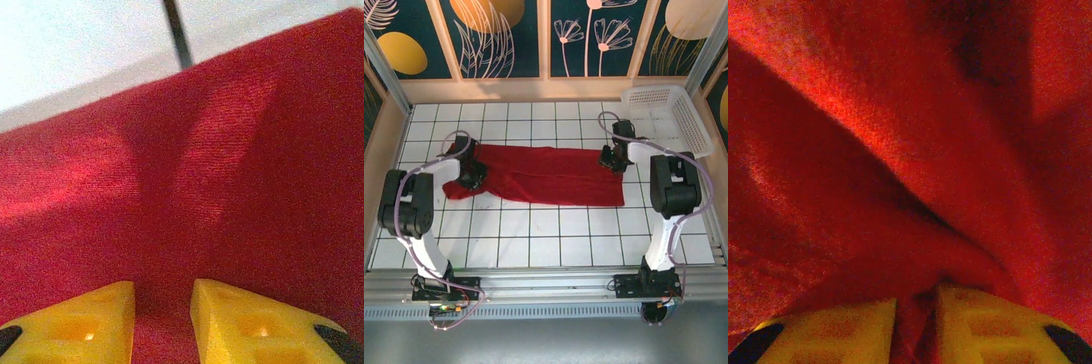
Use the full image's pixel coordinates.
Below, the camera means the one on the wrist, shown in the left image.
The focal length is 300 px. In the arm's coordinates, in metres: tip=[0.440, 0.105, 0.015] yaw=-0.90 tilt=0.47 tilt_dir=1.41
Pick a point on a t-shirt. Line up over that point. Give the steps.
T-shirt: at (145, 197)
Where the gripper would land: (166, 295)
Error right in the picture ≈ -0.006 m
Error up in the picture ≈ 0.031 m
Picture right, in the arm's axes = (cos(yaw), sin(yaw)) = (cos(-0.90), sin(-0.90)) = (0.622, -0.783)
Picture up, in the arm's axes = (-sin(yaw), cos(yaw)) = (0.783, 0.622)
Move = error right * picture right + error up * picture up = -0.006 * (0.622, -0.783) + 0.031 * (0.783, 0.622) = (0.021, 0.024) m
New position = tip + move = (0.440, 0.105) + (0.021, 0.024) = (0.461, 0.129) m
Distance to move = sqrt(0.021^2 + 0.024^2) = 0.032 m
Lined up before moving (within 0.02 m)? 0.032 >= 0.02, so no
